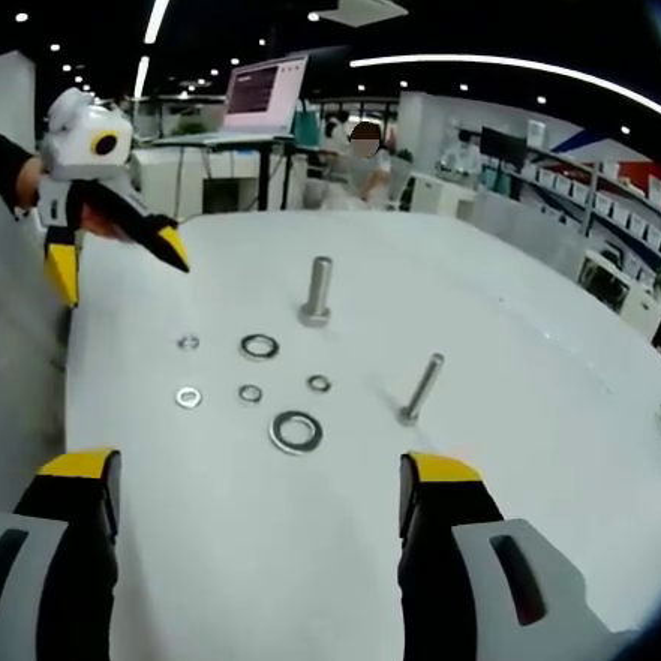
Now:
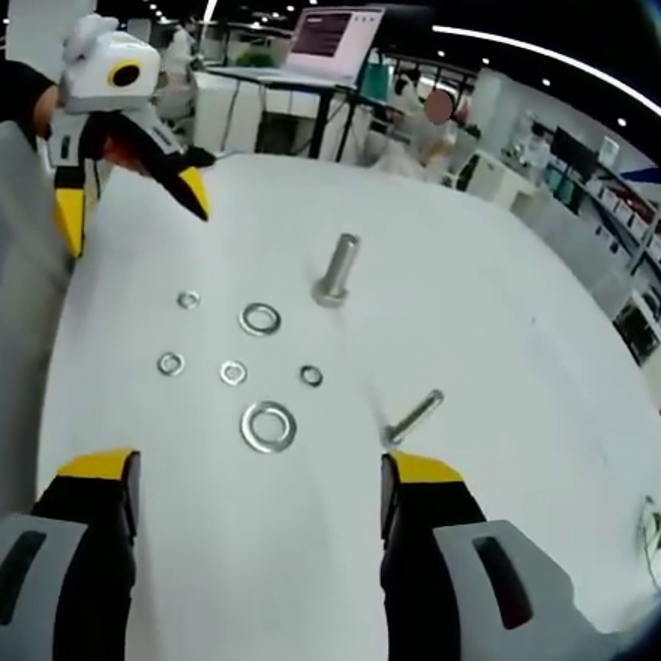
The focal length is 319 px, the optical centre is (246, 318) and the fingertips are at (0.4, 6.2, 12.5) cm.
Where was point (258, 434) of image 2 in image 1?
[287, 440]
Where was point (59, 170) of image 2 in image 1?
[50, 229]
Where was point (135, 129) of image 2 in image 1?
[113, 196]
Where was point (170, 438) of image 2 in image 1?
[204, 460]
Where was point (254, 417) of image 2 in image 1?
[280, 426]
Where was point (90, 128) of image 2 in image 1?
[72, 195]
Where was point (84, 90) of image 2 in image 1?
[68, 158]
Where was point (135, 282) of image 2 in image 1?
[134, 335]
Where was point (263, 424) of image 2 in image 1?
[290, 431]
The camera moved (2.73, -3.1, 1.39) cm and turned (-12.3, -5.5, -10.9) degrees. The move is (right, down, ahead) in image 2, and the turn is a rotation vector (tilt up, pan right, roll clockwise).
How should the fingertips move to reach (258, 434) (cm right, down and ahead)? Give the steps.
Match in image 1: (287, 440)
Lens distortion: small
Without the rotation = (287, 440) rotated by (12.3, 5.5, 10.9) degrees = (299, 376)
Shift in y = 376 - 434 = -58 px
Pixels from centre = 376 - 318 = 58 px
Depth = (focal length · move down - pixels from centre · move ahead) / shift = (319 · (-3.1) - 58 · 1.39) / (-58) = (-988.9 - 80.62) / (-58) = -1069.52 / (-58) = 18.4 cm
Right of the camera ≈ 0.7 cm
Down from the camera ≈ 7.1 cm
Offset = (right, down, depth) - fingertips = (0.7, 7.1, 18.4) - (0.4, 6.2, 12.5) = (0.3, 0.9, 5.9) cm
If I closed now, would that point be between the fingertips? no
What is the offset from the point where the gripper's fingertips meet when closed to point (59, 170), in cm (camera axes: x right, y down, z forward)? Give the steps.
Match in image 1: (50, 229)
Lens distortion: too large to triangulate
Estimated depth ≈ 17.5 cm
Right of the camera ≈ -12.9 cm
Down from the camera ≈ -10.2 cm
Offset = (right, down, depth) - fingertips = (-12.9, -10.2, 17.5) - (0.4, 6.2, 12.5) = (-13.3, -16.4, 5.0) cm
If I closed now, would that point be between the fingertips? no
